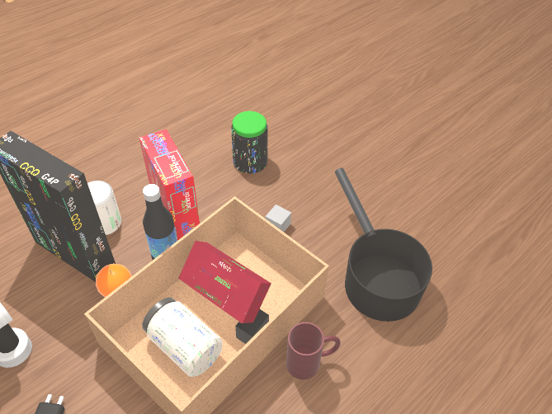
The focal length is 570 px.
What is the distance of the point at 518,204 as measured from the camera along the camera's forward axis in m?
1.37

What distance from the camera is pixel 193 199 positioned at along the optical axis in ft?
3.87

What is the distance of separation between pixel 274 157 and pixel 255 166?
8.3 centimetres

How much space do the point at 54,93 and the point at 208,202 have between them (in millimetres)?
599

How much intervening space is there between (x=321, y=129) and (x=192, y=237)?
0.54m

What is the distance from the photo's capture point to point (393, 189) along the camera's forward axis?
1.40m

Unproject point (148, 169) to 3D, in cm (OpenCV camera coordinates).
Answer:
(-27.7, -8.2, 124.0)

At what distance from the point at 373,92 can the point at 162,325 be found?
933mm

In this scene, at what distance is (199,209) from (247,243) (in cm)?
15.2

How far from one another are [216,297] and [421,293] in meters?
0.40

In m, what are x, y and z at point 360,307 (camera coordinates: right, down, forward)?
(0.175, 0.206, 1.165)

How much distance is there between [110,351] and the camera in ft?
3.55

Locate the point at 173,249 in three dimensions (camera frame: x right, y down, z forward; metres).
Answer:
(-0.203, 0.084, 1.136)

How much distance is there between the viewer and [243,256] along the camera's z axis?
125.9 centimetres

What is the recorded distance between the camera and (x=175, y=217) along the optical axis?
1192mm

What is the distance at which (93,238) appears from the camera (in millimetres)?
1126

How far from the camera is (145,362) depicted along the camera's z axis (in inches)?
43.39

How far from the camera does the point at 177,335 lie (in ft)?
3.43
